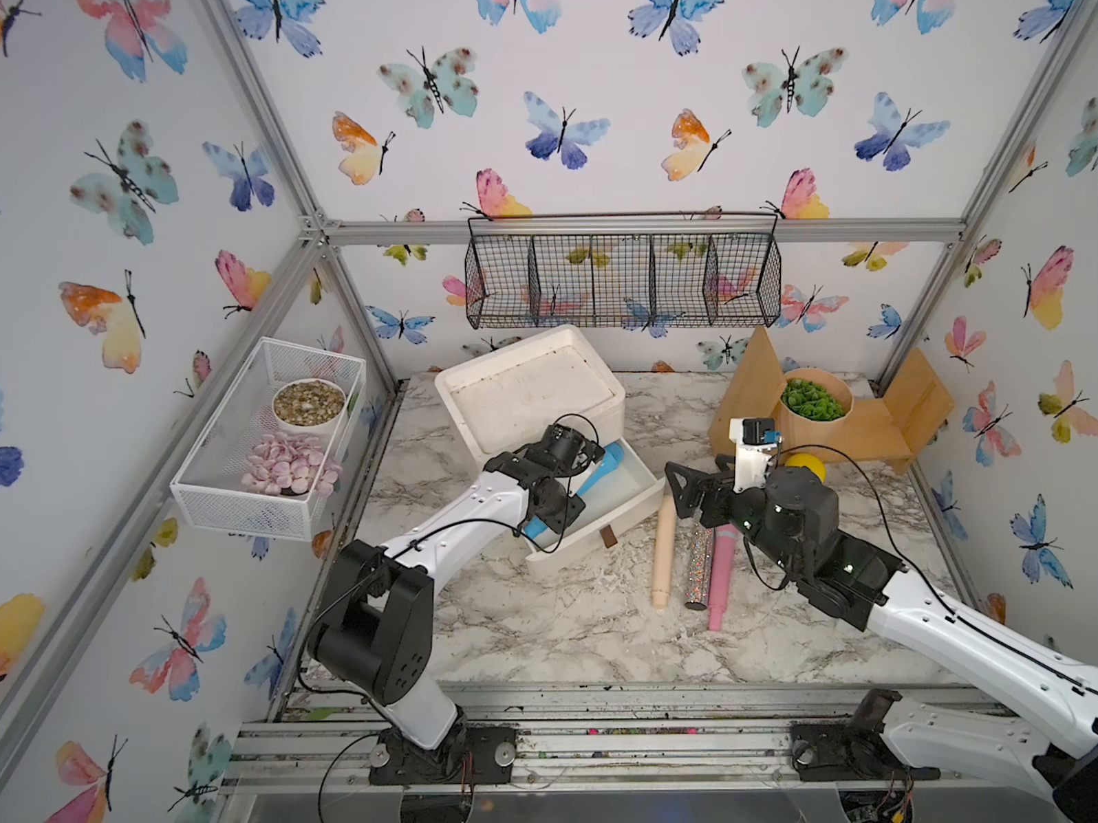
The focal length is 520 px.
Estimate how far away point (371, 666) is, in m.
0.45
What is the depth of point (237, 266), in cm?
79.2
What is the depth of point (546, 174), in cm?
90.1
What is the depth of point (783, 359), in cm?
123.5
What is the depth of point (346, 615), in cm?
46.0
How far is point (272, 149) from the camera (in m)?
0.82
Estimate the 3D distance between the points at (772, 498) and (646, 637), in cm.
44.1
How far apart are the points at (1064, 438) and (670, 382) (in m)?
0.72
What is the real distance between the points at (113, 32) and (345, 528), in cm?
79.5
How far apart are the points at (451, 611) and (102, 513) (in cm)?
48.3
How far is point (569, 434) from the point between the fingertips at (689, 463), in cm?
17.3
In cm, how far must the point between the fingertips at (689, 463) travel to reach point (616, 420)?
19.1
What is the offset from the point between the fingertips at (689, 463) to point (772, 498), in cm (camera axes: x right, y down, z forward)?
5.6, 2.6, -19.5
